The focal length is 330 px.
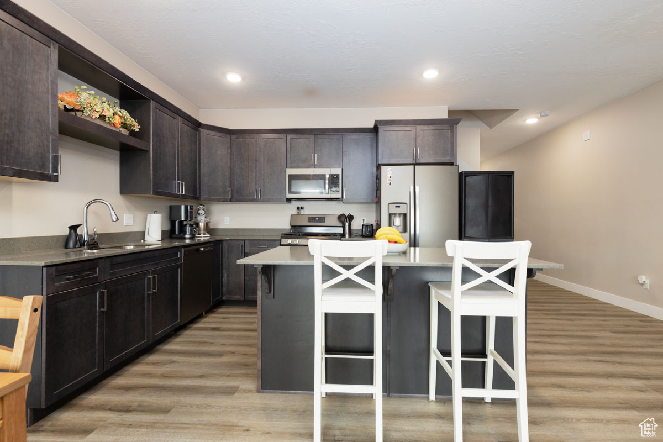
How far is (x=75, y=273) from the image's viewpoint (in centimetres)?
199

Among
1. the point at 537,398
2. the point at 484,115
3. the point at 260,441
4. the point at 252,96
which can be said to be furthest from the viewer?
the point at 484,115

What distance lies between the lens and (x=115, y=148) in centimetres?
313

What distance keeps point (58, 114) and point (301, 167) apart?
2.65 metres

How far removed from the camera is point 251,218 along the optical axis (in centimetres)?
479

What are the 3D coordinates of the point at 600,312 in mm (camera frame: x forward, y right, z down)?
(3994, 3256, 1108)

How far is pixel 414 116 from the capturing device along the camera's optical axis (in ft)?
14.9

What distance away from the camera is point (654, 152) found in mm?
3748

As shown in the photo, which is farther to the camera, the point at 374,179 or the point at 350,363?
the point at 374,179

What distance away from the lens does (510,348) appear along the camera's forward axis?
6.87 ft

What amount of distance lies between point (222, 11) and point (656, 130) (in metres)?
4.69

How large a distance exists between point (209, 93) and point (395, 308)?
3.52 m

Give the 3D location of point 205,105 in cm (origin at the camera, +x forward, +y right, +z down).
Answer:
(459, -175, -161)

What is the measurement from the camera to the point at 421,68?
11.1 ft

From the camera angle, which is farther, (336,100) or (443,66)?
(336,100)

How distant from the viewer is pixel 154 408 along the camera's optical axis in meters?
1.96

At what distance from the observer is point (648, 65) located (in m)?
3.32

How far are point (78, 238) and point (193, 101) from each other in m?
2.53

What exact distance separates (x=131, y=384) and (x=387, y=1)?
3199 millimetres

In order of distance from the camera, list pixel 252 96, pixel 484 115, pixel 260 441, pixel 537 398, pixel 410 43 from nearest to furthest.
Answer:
pixel 260 441, pixel 537 398, pixel 410 43, pixel 252 96, pixel 484 115

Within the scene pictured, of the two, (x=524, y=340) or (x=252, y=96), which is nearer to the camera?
(x=524, y=340)

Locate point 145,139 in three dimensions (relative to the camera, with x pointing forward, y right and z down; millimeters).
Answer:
(3217, -1819, -795)

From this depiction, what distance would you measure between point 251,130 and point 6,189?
2.68m
